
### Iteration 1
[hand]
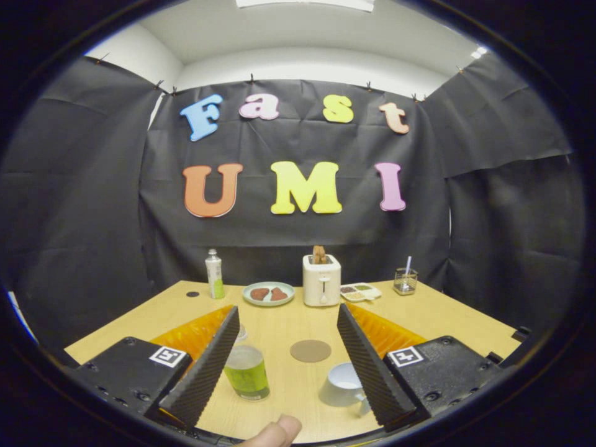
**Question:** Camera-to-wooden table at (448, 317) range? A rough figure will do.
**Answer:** 41 cm, roughly.

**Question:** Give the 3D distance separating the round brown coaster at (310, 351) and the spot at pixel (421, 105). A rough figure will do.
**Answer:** 182 cm

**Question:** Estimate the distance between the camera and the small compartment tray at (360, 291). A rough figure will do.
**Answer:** About 72 cm.


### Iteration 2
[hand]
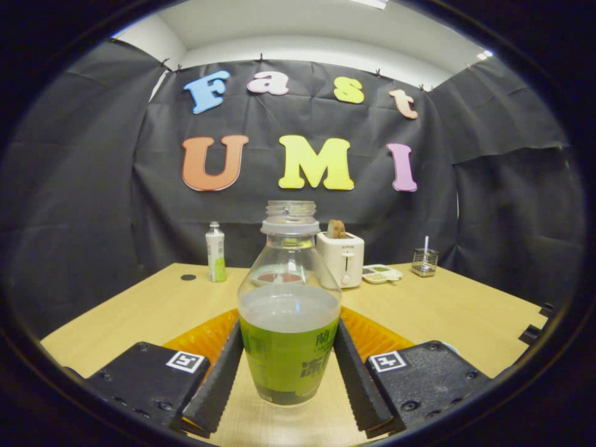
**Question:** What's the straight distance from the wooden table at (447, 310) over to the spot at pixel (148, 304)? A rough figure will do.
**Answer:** Looks like 75 cm.

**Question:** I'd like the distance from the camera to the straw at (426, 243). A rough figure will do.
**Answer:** Somewhere near 69 cm.

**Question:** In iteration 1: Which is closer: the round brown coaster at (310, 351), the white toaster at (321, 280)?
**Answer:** The closer one is the round brown coaster.

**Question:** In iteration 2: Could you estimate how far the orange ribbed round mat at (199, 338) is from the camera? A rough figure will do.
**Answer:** Looks like 9 cm.


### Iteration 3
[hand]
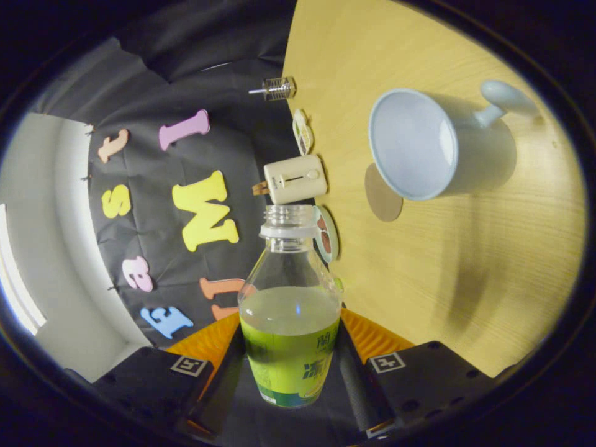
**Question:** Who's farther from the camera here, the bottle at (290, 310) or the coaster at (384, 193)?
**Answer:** Farther: the coaster

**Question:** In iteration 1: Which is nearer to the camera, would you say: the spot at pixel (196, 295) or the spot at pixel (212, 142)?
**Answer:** The spot at pixel (196, 295) is the nearer one.

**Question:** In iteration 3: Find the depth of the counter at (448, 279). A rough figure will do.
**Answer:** Maybe 17 cm.

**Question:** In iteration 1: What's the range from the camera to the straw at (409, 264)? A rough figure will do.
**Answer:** Approximately 74 cm.

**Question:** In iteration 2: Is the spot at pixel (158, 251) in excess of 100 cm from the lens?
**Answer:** no

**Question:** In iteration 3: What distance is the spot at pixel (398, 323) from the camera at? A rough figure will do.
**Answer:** The spot at pixel (398, 323) sits about 29 cm away.

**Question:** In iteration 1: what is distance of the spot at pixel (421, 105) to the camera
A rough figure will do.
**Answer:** 105 cm.

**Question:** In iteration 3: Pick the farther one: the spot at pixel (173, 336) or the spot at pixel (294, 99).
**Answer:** I think the spot at pixel (173, 336).

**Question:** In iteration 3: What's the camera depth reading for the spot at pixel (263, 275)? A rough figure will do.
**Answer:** I'd estimate 11 cm.

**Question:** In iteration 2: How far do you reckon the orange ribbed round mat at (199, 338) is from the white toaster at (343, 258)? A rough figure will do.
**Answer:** 50 cm

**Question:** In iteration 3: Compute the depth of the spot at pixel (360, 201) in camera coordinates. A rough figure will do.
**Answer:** Approximately 37 cm.

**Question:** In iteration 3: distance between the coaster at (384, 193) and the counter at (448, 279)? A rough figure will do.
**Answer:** I'd say 17 cm.

